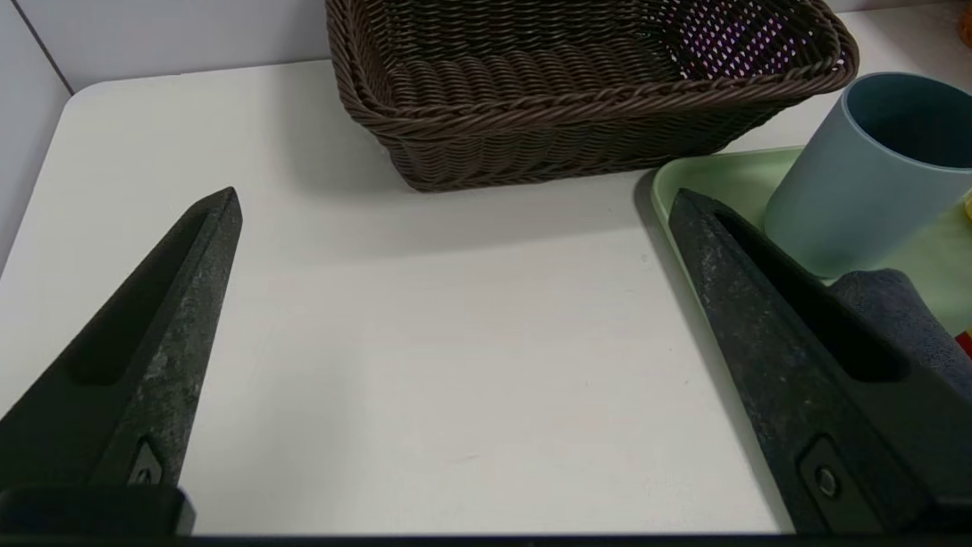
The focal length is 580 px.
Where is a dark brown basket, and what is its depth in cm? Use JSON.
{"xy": [573, 43], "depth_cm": 47.1}
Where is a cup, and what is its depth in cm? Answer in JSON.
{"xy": [887, 165], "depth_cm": 26.8}
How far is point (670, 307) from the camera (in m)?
0.336
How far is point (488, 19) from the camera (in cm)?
45.3
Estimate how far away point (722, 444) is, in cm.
28.9
